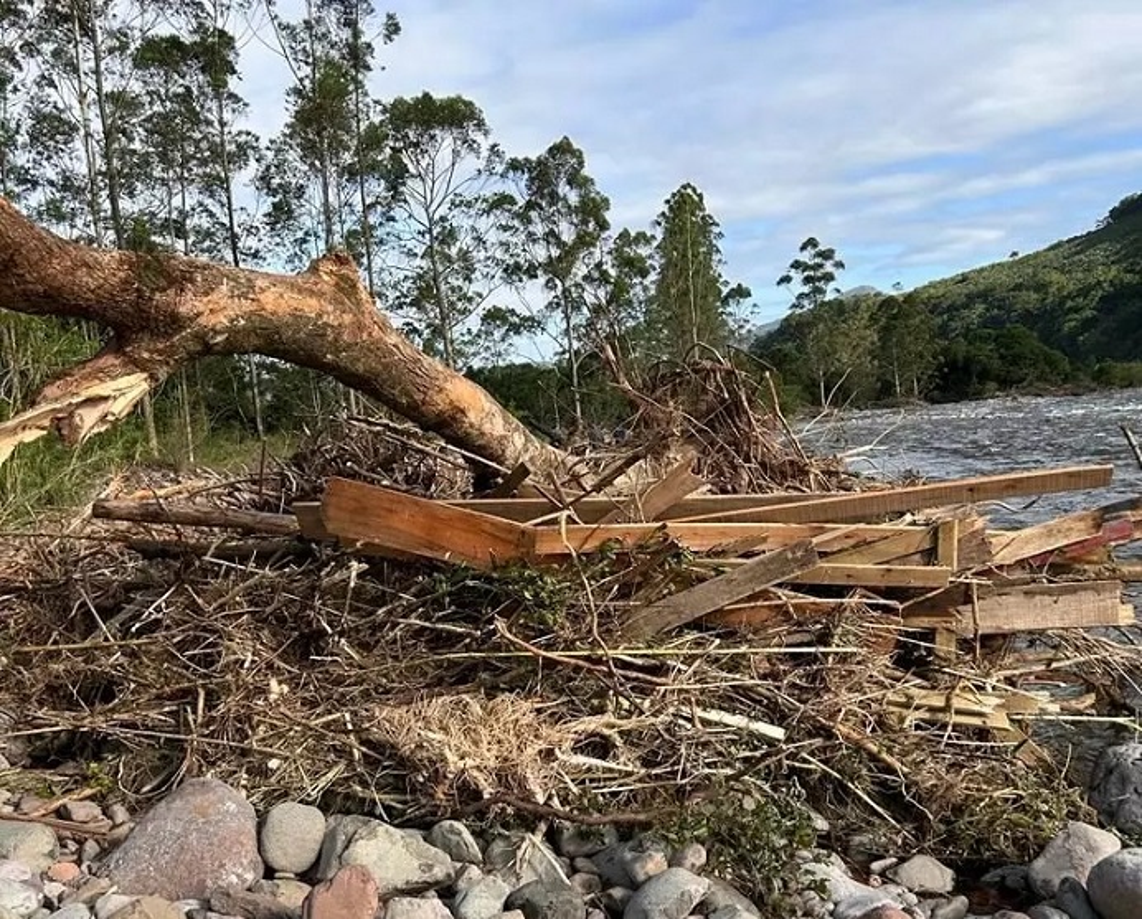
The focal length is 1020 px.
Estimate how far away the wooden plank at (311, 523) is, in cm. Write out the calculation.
Edge pixels: (304, 501), (316, 541)
Physical size: about 18.0 cm
Size in pixels = sqrt((316 - 304)^2 + (541 - 501)^2) = 42 px
Depth = focal length * physical size / size in pixels = 1020 * 18.0 / 42 = 437.1 cm
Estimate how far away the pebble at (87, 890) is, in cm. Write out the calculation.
Edge pixels: (64, 904), (104, 878)
Physical size: about 14.4 cm
Size in pixels = sqrt((104 - 64)^2 + (904 - 878)^2) = 48 px
Depth = focal length * physical size / size in pixels = 1020 * 14.4 / 48 = 306.0 cm
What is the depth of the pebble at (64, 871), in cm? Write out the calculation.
Edge pixels: (47, 874), (81, 874)
Physical size: about 11.1 cm
Size in pixels = 81 - 47 = 34 px
Depth = focal length * physical size / size in pixels = 1020 * 11.1 / 34 = 333.0 cm
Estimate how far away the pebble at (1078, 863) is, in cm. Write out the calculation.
Edge pixels: (1034, 891), (1102, 828)
Physical size: about 32.9 cm
Size in pixels = sqrt((1102 - 1034)^2 + (891 - 828)^2) = 93 px
Depth = focal length * physical size / size in pixels = 1020 * 32.9 / 93 = 360.8 cm
